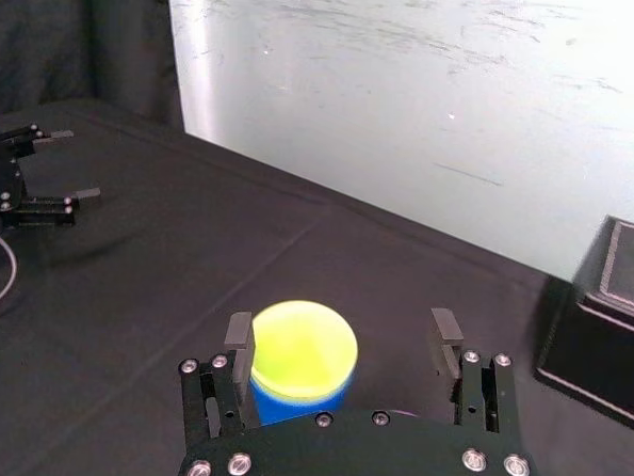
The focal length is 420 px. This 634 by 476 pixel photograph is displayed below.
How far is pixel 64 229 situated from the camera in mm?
458

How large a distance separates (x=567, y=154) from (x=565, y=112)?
61 millimetres

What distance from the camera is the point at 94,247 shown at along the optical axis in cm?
44.0

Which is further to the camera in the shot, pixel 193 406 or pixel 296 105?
pixel 296 105

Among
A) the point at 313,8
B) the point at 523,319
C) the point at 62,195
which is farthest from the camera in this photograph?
the point at 313,8

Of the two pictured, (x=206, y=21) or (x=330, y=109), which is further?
(x=206, y=21)

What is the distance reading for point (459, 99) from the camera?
2.181 feet

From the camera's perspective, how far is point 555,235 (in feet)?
2.210

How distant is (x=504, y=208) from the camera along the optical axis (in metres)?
0.703

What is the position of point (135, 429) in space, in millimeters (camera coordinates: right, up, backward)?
(-125, -132, -287)

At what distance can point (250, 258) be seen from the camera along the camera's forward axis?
0.439 m

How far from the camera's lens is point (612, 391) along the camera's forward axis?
302 millimetres

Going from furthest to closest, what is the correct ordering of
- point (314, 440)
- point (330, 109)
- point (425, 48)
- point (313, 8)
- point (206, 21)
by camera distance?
point (206, 21)
point (330, 109)
point (313, 8)
point (425, 48)
point (314, 440)

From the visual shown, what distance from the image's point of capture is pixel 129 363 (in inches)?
12.92

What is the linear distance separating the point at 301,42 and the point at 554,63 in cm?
43.7

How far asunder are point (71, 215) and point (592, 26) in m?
0.633

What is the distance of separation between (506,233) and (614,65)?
11.34 inches

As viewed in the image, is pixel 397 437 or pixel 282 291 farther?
pixel 282 291

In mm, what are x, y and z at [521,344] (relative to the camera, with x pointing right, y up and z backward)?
(179, -93, -366)

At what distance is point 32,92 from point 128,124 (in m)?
0.192

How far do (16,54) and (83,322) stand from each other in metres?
0.571

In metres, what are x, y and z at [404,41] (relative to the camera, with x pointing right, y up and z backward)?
(0.141, 0.318, -0.674)

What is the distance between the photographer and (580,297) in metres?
0.299
